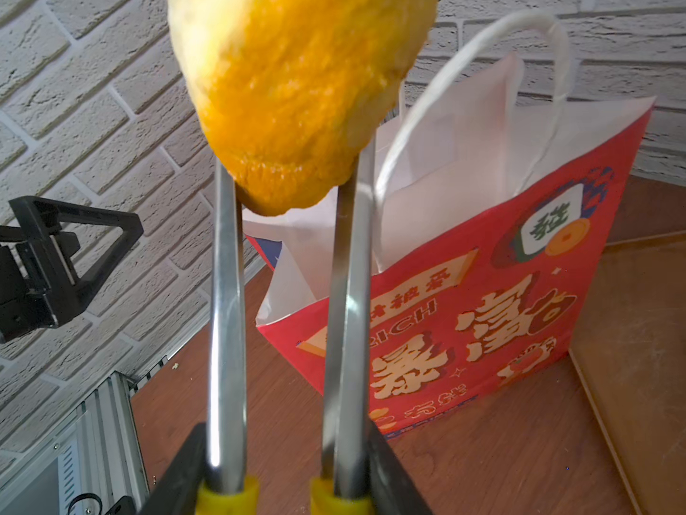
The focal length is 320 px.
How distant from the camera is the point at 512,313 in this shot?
25.3 cm

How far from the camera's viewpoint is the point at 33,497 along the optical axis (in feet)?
1.395

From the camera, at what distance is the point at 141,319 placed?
547 mm

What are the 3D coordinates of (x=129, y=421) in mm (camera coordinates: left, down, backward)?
(345, 248, -465)

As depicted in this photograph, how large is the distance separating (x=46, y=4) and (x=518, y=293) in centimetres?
54.0

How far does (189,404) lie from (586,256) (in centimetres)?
48.3

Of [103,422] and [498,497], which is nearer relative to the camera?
[498,497]

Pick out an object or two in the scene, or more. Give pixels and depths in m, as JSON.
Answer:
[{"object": "paper bag", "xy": [463, 301], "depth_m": 0.213}, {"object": "flat brown tray", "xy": [660, 349], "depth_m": 0.345}]

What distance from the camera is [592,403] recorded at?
330 millimetres

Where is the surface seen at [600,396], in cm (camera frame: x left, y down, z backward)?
(-22.7, 11.7, -33.4)

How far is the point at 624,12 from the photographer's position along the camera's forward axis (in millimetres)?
384

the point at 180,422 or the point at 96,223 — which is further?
the point at 180,422

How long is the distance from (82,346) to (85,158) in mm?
304

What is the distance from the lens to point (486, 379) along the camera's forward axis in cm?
32.6

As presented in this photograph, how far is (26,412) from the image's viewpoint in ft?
1.490

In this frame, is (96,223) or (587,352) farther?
(587,352)

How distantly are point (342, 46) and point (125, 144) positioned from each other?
0.495 metres

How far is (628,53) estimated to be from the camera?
402 millimetres
